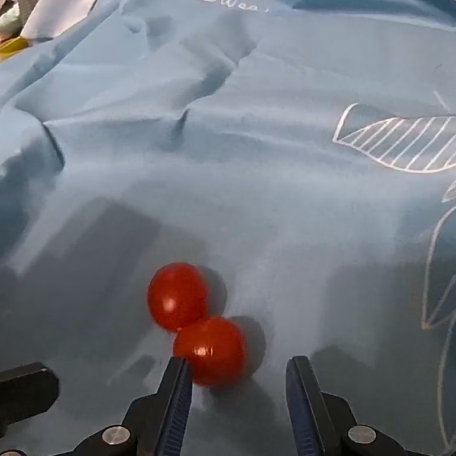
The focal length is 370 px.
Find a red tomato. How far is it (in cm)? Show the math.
Position in the image: (176, 287)
Edges: (148, 308), (204, 283)
Apparent size = √((204 - 148)² + (308 - 283)²) = 61 px
Physical size ≈ 2.5 cm
Distance from the camera = focal length · physical size / apparent size = 370 · 2.5 / 61 = 15.2 cm
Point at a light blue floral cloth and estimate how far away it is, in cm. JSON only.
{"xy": [416, 194], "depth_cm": 16.2}
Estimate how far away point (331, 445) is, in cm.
7.5
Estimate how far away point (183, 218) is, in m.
0.185
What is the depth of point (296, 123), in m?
0.175
